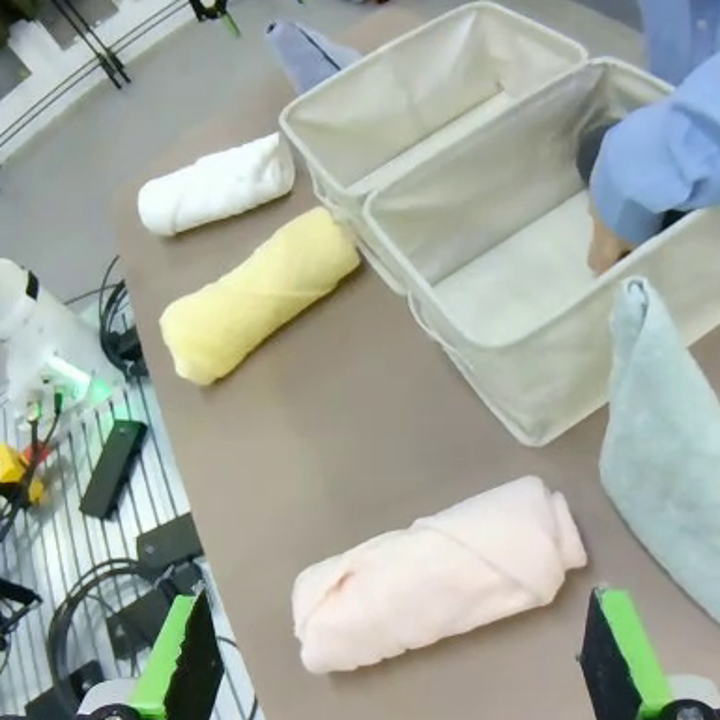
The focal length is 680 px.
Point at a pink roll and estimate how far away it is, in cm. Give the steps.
Pixel: (483, 561)
Edges: (296, 633), (573, 525)
Span in the image = √((573 - 296)² + (633 - 525)²) = 297 px
Real span ≈ 21.1 cm
Depth = focal length × real span / span in the image = 680 × 21.1 / 297 = 48.3 cm
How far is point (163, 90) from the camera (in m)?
3.313
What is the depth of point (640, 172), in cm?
41.5
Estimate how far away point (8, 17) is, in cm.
290.0
